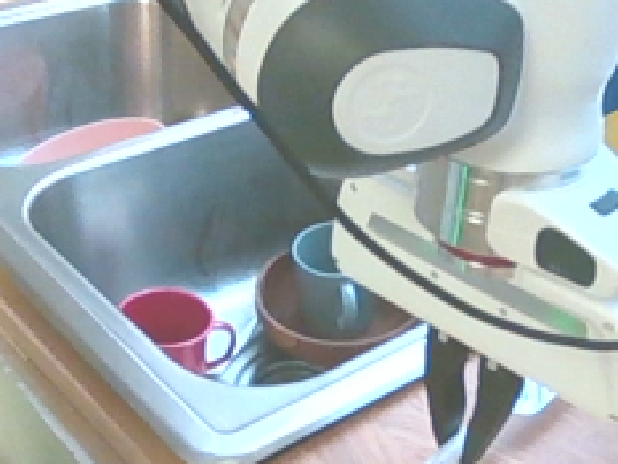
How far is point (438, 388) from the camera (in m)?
0.609
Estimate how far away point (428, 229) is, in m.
0.552
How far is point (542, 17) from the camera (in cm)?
42.4
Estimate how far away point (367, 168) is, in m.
0.431
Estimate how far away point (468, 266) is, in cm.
54.2
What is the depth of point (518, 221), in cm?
47.6
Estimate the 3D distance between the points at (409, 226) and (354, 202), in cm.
3.8
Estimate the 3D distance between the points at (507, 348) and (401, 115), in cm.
17.6
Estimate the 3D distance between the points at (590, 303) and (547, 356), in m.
0.053
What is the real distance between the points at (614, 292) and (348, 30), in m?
0.172
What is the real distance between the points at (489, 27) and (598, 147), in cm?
10.9
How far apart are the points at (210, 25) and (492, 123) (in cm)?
13.1
